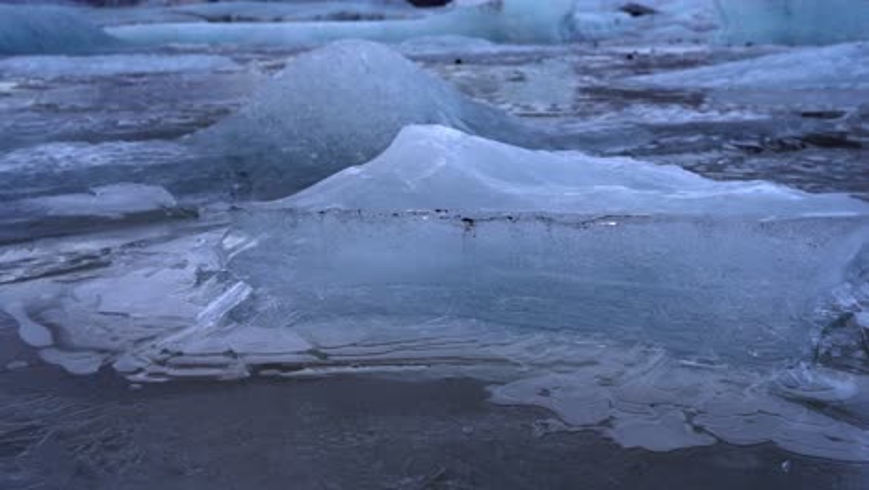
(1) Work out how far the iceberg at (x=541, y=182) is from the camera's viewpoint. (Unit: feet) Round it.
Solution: It's roughly 14 ft from the lens.
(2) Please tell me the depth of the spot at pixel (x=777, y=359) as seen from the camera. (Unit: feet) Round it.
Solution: Estimated at 11 ft.
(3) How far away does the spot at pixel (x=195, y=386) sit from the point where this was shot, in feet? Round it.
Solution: Depth: 10 ft.
